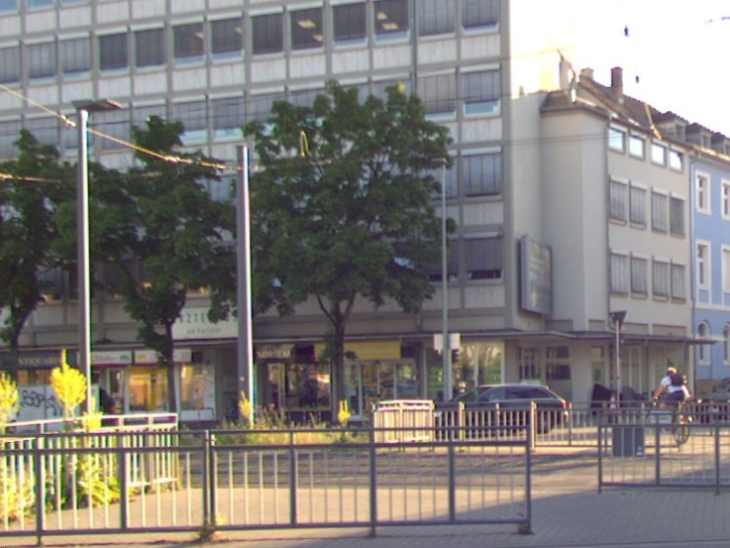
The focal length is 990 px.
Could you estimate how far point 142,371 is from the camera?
142ft

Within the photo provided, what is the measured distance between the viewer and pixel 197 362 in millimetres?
46208

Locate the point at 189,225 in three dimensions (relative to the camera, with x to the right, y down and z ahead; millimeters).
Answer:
(-5714, -1508, 34890)

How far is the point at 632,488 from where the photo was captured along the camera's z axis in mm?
11583

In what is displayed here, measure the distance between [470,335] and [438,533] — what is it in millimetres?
27368

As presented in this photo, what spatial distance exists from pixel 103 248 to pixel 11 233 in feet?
12.3

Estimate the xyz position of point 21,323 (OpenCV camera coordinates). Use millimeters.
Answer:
(-13141, 1986, 41073)

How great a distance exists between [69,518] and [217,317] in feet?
81.5

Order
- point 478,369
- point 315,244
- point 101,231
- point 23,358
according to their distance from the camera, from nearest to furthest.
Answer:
point 315,244
point 101,231
point 478,369
point 23,358

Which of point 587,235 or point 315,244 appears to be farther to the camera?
point 587,235

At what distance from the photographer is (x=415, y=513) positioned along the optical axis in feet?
28.3

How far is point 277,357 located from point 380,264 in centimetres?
913

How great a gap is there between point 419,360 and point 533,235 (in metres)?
7.02

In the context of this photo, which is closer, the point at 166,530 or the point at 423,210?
the point at 166,530

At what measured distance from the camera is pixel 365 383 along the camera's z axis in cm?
4187

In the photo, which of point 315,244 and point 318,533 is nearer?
point 318,533

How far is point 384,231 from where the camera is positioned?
3561cm

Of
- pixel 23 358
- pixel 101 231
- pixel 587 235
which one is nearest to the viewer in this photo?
pixel 101 231

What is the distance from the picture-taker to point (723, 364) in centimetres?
4944

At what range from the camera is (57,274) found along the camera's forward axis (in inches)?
1780

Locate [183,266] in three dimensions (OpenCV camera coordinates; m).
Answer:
(-5.97, -0.17, 35.02)

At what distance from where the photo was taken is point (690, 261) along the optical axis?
4693 centimetres

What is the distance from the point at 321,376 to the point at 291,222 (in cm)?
971
